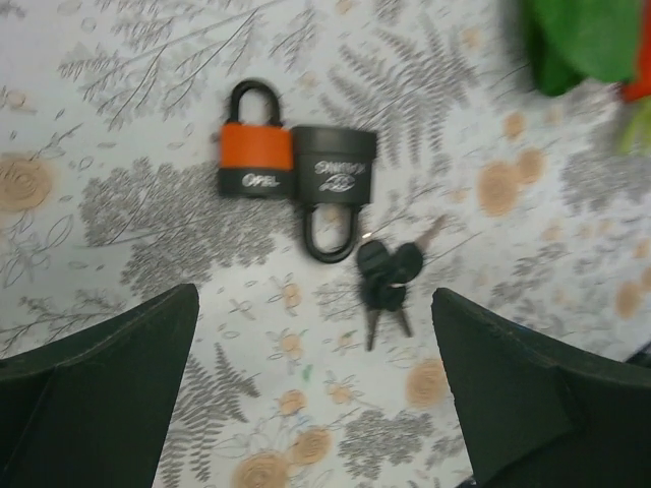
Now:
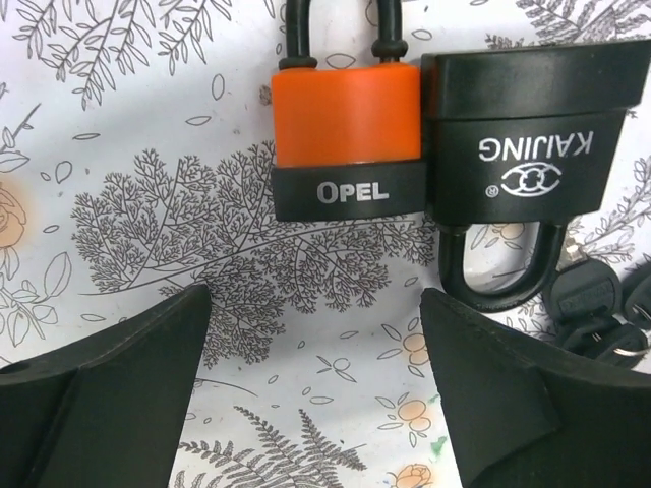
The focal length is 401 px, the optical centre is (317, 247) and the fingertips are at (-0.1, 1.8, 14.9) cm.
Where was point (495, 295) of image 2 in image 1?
[332, 254]
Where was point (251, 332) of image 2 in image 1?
[189, 280]
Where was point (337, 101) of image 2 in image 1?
[253, 138]
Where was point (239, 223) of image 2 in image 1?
[191, 205]
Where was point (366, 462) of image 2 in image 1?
[260, 389]
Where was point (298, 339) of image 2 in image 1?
[218, 286]
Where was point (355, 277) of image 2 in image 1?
[256, 244]
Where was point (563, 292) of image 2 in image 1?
[365, 257]
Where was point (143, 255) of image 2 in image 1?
[126, 221]
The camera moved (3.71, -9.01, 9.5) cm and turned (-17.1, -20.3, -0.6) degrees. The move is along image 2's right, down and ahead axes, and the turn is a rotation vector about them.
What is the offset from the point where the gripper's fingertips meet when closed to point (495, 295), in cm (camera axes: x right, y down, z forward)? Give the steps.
In image 1: (332, 254)
Lens distortion: small
With the camera's turn undone = (332, 254) rotated by (17.1, 20.3, 0.6) degrees = (488, 126)
Shift in y = 126 − 295 = -169 px
Pixels from centre = 126 − 247 = -121 px
Depth = (focal length × move down − pixels from centre × move ahead) / shift = (401 × (-9.01) − (-121) × 9.5) / (-169) = (-3613.01 − (-1149.5)) / (-169) = -2463.51 / (-169) = 14.6 cm
Right of the camera = (x − centre x) × depth / focal length = (495 − 317) × 14.6 / 401 = 6.5 cm
Down from the camera = (y − centre y) × depth / focal length = (295 − 247) × 14.6 / 401 = 1.7 cm
From the fingertips = (right, down, depth) − fingertips = (6.5, 1.7, 14.6) − (-0.1, 1.8, 14.9) = (6.6, -0.1, -0.3) cm
Between the fingers? no
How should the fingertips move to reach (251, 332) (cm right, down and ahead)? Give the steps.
In image 1: (189, 280)
Lens distortion: small
With the camera's turn undone = (189, 280) rotated by (17.1, 20.3, 0.6) degrees = (335, 158)
Shift in y = 158 − 332 = -174 px
Pixels from centre = 158 − 247 = -89 px
Depth = (focal length × move down − pixels from centre × move ahead) / shift = (401 × (-9.01) − (-89) × 9.5) / (-174) = (-3613.01 − (-845.5)) / (-174) = -2767.51 / (-174) = 15.9 cm
Right of the camera = (x − centre x) × depth / focal length = (251 − 317) × 15.9 / 401 = -2.6 cm
Down from the camera = (y − centre y) × depth / focal length = (332 − 247) × 15.9 / 401 = 3.4 cm
From the fingertips = (right, down, depth) − fingertips = (-2.6, 3.4, 15.9) − (-0.1, 1.8, 14.9) = (-2.5, 1.6, 1.0) cm
Between the fingers? maybe
